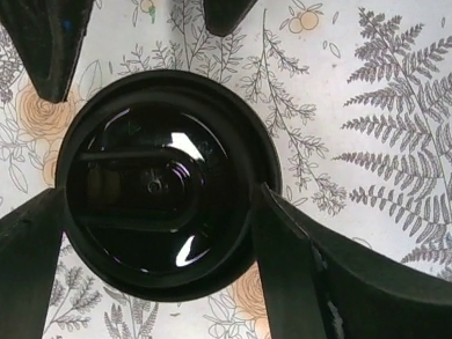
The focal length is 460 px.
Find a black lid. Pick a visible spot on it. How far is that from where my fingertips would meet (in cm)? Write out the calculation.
Where the fingertips would meet: at (157, 199), depth ≈ 14.9 cm
Black lid: at (165, 157), depth ≈ 15.6 cm
Ahead = object depth - fingertip depth = 15.6 - 14.9 = 0.7 cm
Right of the fingertips ≈ 0.3 cm
Down from the fingertips ≈ -1.3 cm
Straight-line distance = sqrt(ahead^2 + right^2 + down^2) = sqrt(0.7^2 + 0.3^2 + (-1.3)^2) = 1.5 cm
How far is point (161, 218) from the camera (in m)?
0.158
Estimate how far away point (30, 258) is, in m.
0.113
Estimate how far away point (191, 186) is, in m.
0.157
